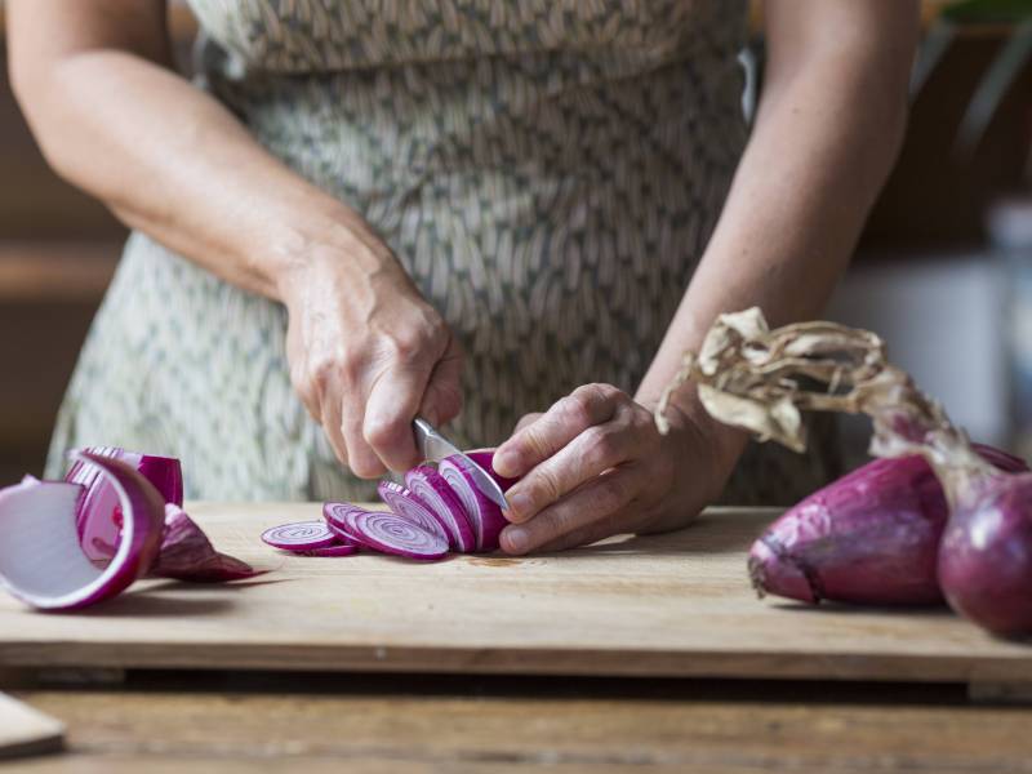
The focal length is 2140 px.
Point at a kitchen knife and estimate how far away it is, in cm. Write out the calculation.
Location: (449, 449)
Edges: (413, 425), (507, 502)
Size in the image = sqrt((507 - 413)^2 + (502 - 425)^2) = 122 px
Real size: about 5.7 cm
Distance from the camera = focal length * real size / size in the image = 2140 * 5.7 / 122 = 100.0 cm
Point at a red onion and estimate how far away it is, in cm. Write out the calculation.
Location: (863, 538)
Edges: (755, 582), (1026, 468)
Size in the image = sqrt((1026 - 755)^2 + (582 - 468)^2) = 294 px
Real size: about 11.5 cm
Distance from the camera = focal length * real size / size in the image = 2140 * 11.5 / 294 = 83.7 cm
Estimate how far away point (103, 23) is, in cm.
127.0
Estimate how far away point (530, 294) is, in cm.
121.1
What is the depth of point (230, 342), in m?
1.255
